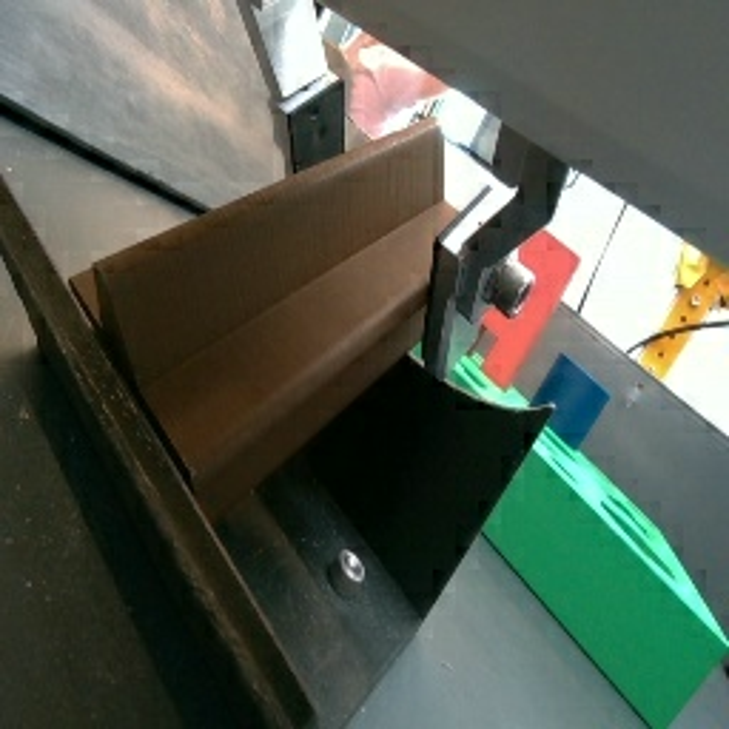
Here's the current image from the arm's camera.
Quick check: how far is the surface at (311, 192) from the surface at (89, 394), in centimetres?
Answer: Somewhere around 5.9 centimetres.
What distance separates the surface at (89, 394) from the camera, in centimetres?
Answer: It's about 7.9 centimetres away.
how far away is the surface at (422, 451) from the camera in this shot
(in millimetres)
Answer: About 151 millimetres.
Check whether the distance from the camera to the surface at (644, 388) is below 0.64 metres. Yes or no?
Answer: Yes.
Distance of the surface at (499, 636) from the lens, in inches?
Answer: I'd estimate 7.6 inches.
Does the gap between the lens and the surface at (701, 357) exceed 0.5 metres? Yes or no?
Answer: Yes.
